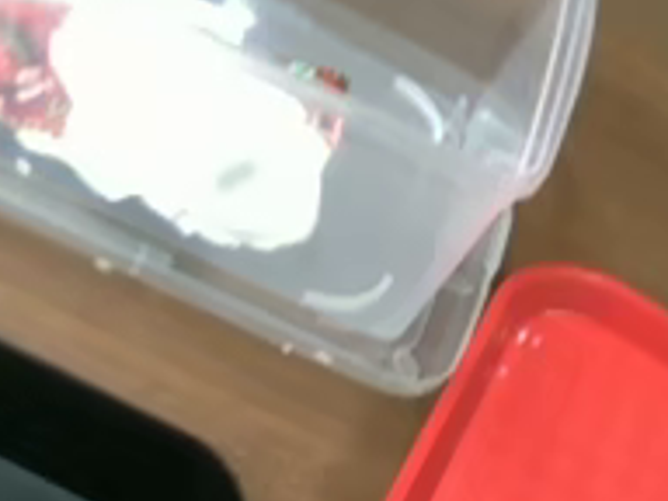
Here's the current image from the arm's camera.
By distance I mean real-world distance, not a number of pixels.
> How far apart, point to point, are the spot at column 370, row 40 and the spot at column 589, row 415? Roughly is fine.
About 20cm, straight-line.
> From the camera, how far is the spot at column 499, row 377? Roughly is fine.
The camera is 43cm from the spot at column 499, row 377.
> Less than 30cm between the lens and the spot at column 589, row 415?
no
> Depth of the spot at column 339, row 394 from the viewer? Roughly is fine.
Approximately 40cm.
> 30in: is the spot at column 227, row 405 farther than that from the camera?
no
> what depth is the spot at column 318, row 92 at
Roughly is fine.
I'd say 33cm.
